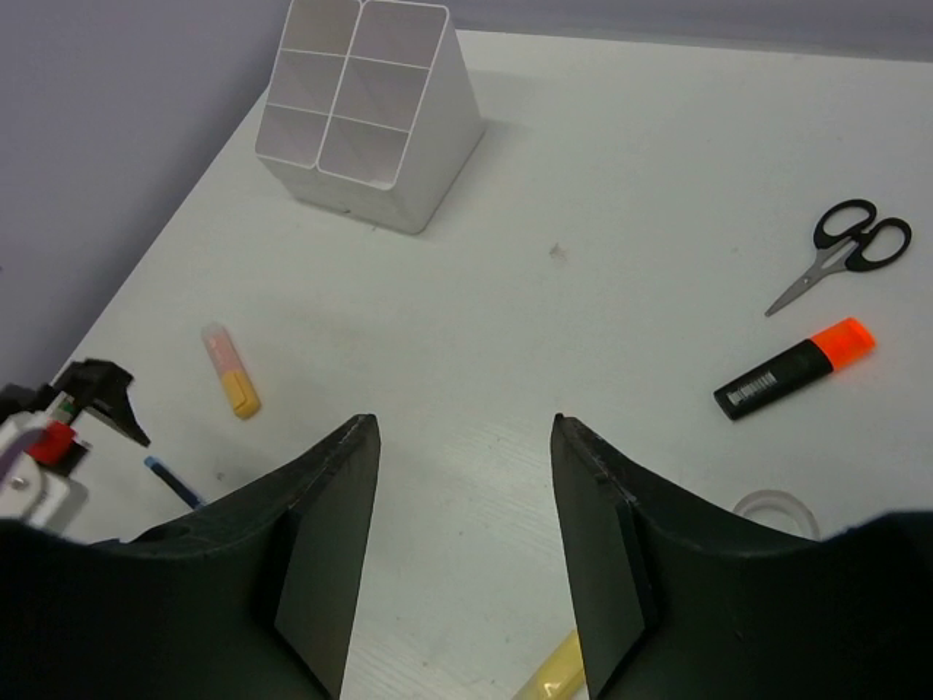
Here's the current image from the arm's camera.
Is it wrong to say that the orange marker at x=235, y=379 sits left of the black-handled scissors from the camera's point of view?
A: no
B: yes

A

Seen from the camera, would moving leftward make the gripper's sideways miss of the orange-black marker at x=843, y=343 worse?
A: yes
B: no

A

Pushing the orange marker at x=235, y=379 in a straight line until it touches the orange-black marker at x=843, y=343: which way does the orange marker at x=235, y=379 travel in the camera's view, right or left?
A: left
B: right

B

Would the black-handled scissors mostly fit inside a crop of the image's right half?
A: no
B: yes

B

